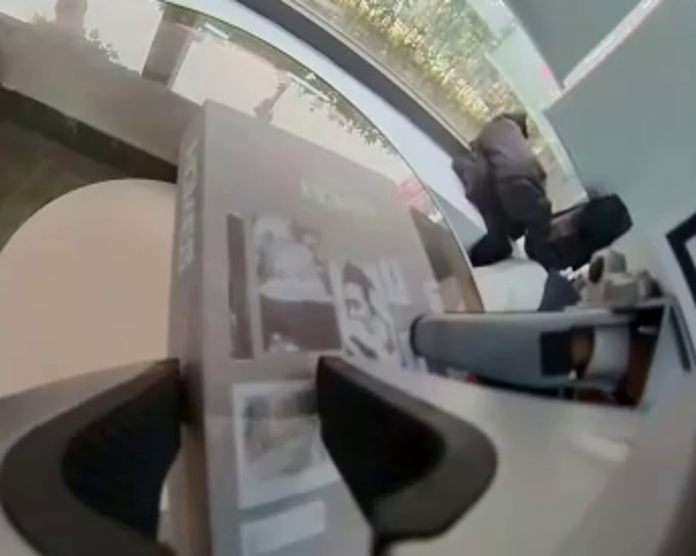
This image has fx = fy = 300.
Estimate the real-world distance between point (x=464, y=184) and point (x=306, y=7). [inches] Roughly is fine.

25 inches

distance from camera to point (x=292, y=255), in inches? Roughly is fine.

5 inches

Find the distance between point (x=290, y=375) and the camera. [inches] Roughly is fine.

5 inches

How much more depth does point (x=464, y=184) have than point (x=306, y=7), in inches? Roughly is fine.

11 inches

